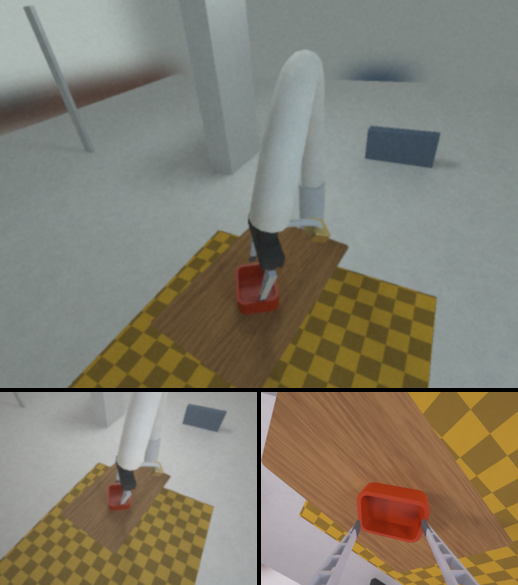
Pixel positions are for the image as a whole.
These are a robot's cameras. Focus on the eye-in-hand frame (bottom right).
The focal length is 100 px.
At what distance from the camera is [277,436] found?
17.9cm

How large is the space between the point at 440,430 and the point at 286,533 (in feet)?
8.20

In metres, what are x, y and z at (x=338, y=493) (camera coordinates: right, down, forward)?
(-0.104, 0.010, 0.211)

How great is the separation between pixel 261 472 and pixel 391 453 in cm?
177.8

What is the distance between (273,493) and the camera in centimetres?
129.9

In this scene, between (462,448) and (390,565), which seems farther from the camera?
(390,565)

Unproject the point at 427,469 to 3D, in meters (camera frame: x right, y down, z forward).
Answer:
(0.057, -0.028, 0.155)

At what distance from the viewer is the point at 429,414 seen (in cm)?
12.6

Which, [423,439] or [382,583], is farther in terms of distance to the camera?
[382,583]

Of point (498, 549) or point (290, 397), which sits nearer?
point (290, 397)

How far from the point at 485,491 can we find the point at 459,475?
0.152 ft

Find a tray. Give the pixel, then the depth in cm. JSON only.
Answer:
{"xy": [392, 512], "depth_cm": 20.2}

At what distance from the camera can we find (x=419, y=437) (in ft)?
0.45

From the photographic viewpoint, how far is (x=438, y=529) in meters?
0.20

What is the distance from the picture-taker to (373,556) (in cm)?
29.4

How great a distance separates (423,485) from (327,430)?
0.17m

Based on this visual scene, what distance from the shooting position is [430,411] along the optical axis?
12.4cm

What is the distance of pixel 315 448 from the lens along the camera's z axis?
0.18 metres
